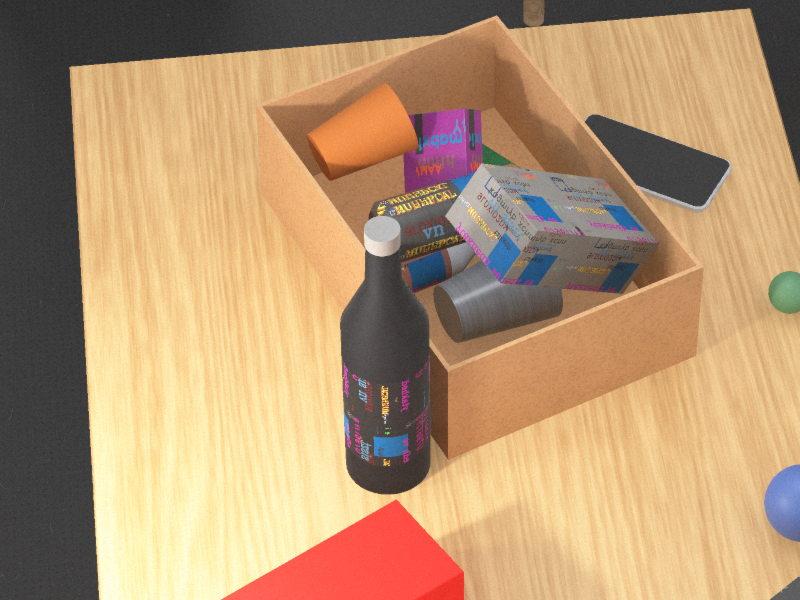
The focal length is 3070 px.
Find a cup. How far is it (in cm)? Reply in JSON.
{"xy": [363, 134], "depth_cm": 285.3}
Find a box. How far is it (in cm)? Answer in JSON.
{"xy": [443, 147], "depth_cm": 289.2}
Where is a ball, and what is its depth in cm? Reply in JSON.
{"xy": [785, 292], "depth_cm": 283.7}
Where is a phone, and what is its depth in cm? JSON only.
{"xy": [662, 164], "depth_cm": 298.9}
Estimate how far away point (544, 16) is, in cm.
413.3
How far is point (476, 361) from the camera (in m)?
2.673
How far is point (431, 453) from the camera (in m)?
2.757
